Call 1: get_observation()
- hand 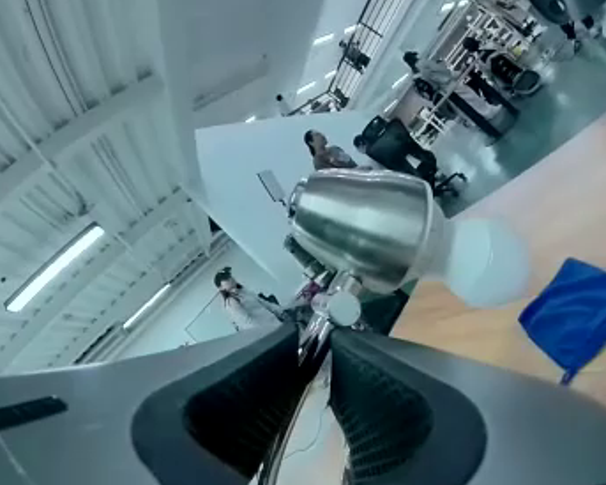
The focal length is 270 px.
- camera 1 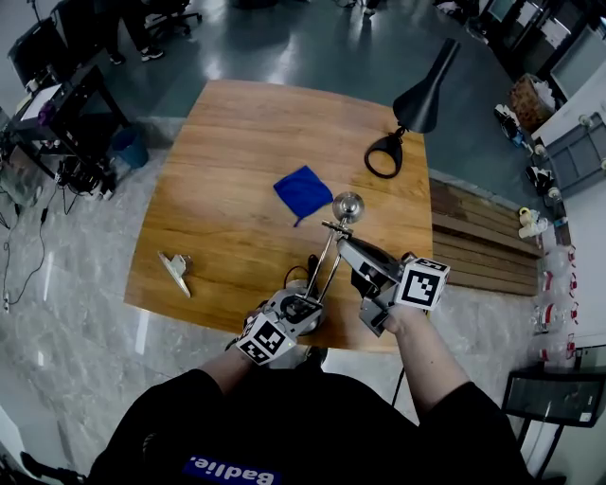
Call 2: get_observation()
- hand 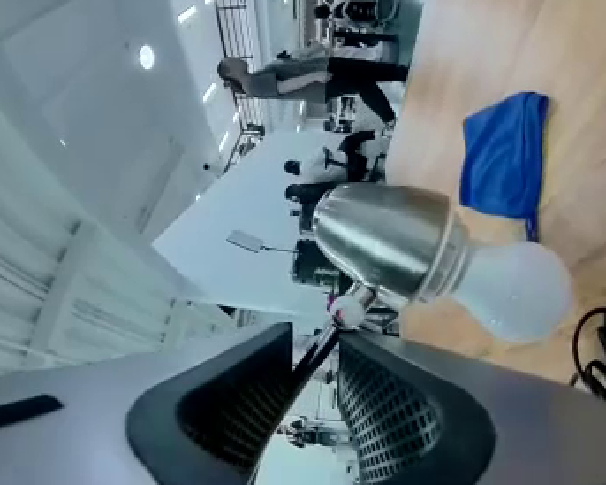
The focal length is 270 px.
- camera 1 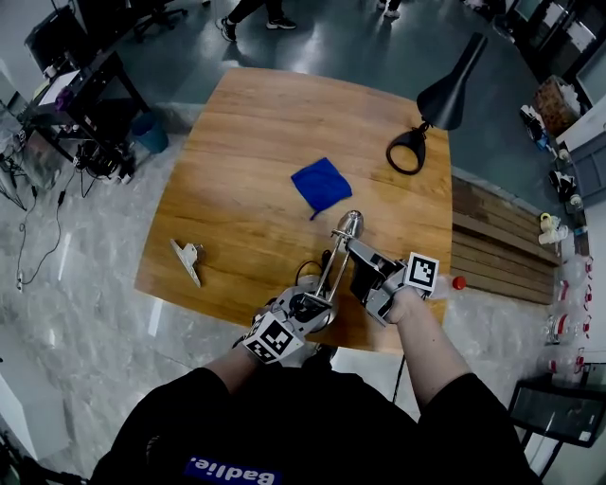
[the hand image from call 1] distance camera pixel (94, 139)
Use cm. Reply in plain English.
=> Around 159 cm.
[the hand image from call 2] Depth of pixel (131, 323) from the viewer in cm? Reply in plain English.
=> Depth: 261 cm.
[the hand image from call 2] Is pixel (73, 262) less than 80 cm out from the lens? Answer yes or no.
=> no
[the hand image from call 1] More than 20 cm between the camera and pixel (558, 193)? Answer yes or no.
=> yes
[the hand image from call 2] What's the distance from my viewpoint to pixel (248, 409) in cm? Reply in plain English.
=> Roughly 8 cm.
